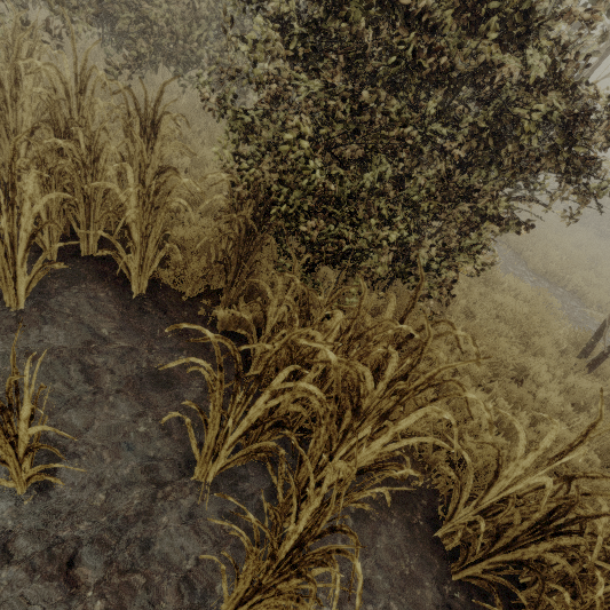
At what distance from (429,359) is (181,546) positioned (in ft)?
12.3

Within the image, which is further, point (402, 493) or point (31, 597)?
point (402, 493)

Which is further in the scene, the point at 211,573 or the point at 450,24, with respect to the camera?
the point at 450,24

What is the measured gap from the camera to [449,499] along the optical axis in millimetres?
3655

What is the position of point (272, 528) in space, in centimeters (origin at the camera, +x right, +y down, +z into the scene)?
(-22, 153, 243)

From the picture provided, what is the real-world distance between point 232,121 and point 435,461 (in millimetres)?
4191

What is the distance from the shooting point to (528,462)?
2.70m

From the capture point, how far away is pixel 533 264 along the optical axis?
12081mm

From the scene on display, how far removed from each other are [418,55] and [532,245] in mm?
14258

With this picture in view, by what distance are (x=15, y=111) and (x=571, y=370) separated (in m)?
8.65

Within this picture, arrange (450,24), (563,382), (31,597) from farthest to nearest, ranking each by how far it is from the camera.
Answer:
(563,382), (450,24), (31,597)

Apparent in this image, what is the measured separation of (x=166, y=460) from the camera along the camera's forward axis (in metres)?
2.87

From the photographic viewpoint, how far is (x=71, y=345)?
3330 millimetres

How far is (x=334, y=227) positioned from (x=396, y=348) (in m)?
1.40

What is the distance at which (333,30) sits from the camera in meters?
3.11

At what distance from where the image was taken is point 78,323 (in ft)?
11.6

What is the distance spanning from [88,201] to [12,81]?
1.50 m

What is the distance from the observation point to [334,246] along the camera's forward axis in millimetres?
3849

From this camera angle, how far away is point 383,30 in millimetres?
3200

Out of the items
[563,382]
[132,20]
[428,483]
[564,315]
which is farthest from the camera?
[564,315]

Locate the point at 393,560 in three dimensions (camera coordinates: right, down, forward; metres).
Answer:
(0.73, 2.13, 2.97)

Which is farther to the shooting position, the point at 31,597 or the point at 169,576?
the point at 169,576

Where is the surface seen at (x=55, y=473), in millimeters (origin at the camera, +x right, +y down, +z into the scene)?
(-1782, 1203, 2505)
